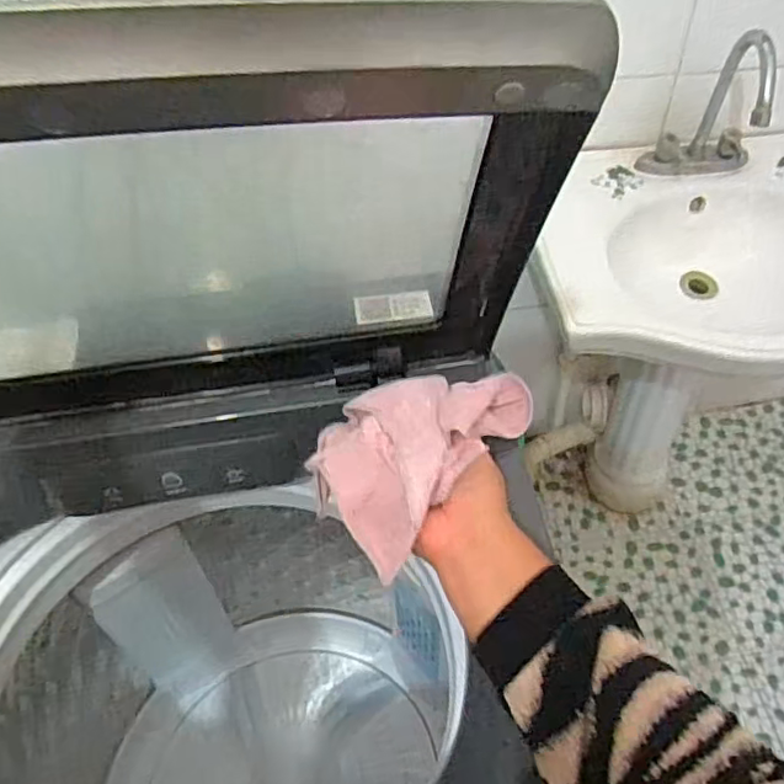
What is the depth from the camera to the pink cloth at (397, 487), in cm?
51.6
